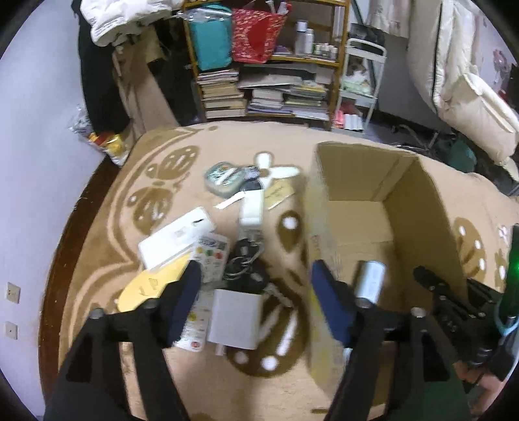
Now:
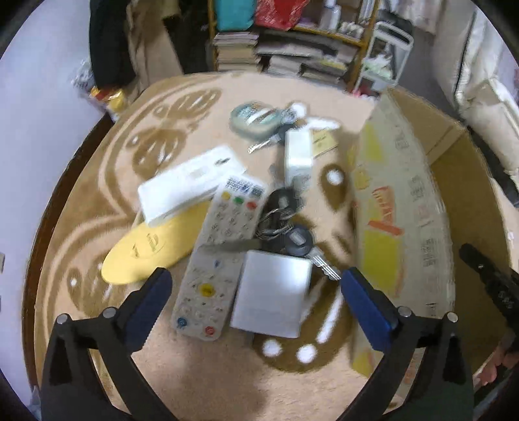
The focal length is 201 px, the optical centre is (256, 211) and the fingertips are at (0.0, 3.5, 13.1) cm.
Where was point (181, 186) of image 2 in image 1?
[169, 243]
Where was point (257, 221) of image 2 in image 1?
[223, 267]
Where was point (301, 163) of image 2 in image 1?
[251, 222]
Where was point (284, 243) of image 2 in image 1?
[245, 281]
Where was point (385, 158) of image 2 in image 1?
[315, 211]
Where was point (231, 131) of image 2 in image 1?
[206, 191]
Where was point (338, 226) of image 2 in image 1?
[291, 264]
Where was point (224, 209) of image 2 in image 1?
[199, 260]
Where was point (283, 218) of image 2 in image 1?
[243, 263]
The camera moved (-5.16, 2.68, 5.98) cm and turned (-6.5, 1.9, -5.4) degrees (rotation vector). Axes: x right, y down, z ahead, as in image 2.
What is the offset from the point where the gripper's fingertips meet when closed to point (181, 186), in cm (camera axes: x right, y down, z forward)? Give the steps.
Same point in image 1: (169, 243)
Lens distortion: too large to triangulate
Depth: about 18.2 cm
Right of the camera: about -7.2 cm
Down from the camera: about -2.4 cm
From the fingertips = (right, down, depth) - fingertips = (-7.2, -2.4, 18.2) - (0.0, 3.5, 13.1) = (-7.2, -5.9, 5.1) cm
If I closed now, would that point be between the fingertips? no
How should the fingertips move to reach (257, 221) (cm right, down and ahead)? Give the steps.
Same point in image 1: (223, 267)
Lens distortion: small
Without the rotation = (223, 267) rotated by (6.5, -1.9, 5.4) degrees = (213, 240)
Parallax in x = 213 - 257 = -44 px
Pixels from centre = 213 - 256 = -43 px
Depth = (focal length * move right - pixels from centre * move ahead) / parallax = (201 * (-5.16) - (-43) * 5.98) / (-44) = (-1037.16 - (-257.14)) / (-44) = -780.02 / (-44) = 17.7 cm
Right of the camera = (x - centre x) * depth / focal length = (257 - 256) * 17.7 / 201 = 0.1 cm
Down from the camera = (y - centre y) * depth / focal length = (221 - 211) * 17.7 / 201 = 0.9 cm
From the fingertips = (right, down, depth) - fingertips = (0.1, 0.9, 17.7) - (0.0, 3.5, 13.1) = (0.1, -2.6, 4.6) cm
If I closed now, would that point be between the fingertips? no
